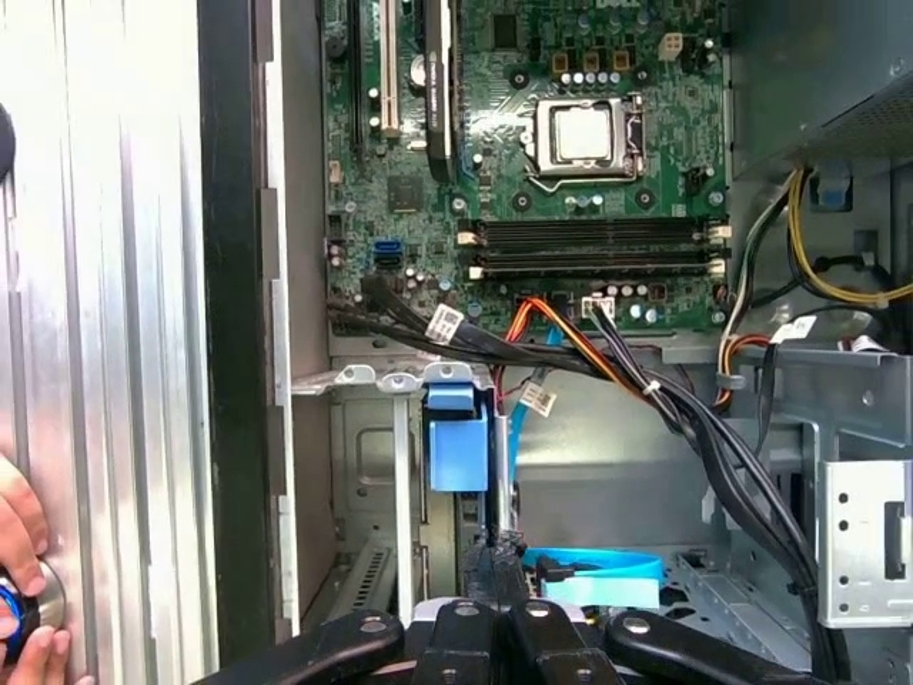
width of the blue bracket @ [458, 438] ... 2.2 cm
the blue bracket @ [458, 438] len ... 4.0 cm
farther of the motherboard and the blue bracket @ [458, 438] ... the motherboard
